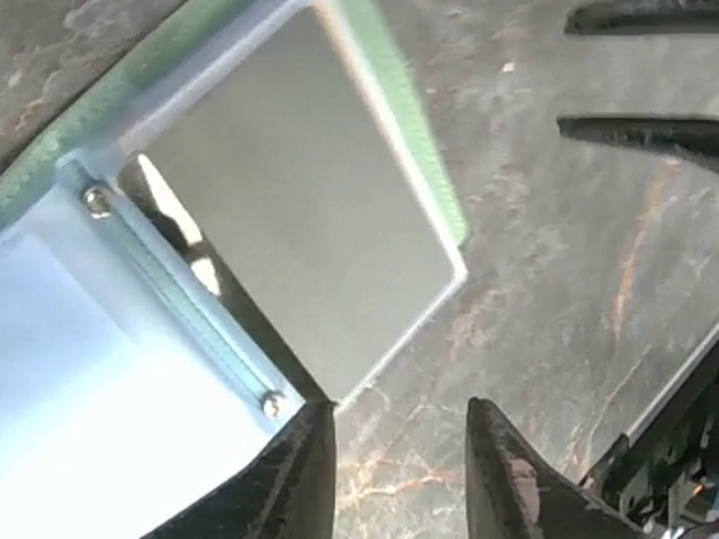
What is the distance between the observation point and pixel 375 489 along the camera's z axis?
0.250 m

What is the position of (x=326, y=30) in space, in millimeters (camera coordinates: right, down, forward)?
(-7, -49, 172)

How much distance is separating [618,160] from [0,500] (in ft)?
0.815

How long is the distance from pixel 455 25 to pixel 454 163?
0.039 meters

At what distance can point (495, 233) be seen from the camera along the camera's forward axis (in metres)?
0.266

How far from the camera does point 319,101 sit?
17.6cm

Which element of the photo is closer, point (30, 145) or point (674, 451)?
point (30, 145)

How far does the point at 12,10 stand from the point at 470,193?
5.64 inches

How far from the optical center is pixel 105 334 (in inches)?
6.46

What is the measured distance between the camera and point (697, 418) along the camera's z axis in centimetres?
41.0

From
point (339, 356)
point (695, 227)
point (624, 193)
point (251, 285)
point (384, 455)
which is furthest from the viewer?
point (695, 227)

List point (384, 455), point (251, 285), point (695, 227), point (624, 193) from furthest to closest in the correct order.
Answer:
point (695, 227), point (624, 193), point (384, 455), point (251, 285)

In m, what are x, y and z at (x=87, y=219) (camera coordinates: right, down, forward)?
(-0.051, -0.009, 0.155)

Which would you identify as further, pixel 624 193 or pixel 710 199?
pixel 710 199

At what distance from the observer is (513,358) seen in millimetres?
292

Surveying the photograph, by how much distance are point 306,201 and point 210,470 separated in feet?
0.221

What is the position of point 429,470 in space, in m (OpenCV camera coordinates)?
(0.024, 0.068, 0.269)

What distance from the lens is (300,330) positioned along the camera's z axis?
0.192 meters

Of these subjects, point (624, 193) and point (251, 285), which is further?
point (624, 193)

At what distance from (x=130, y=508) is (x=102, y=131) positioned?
0.081m

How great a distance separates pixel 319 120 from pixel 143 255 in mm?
47

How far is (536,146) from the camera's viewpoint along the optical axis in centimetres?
27.3

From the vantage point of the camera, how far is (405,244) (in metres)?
0.206
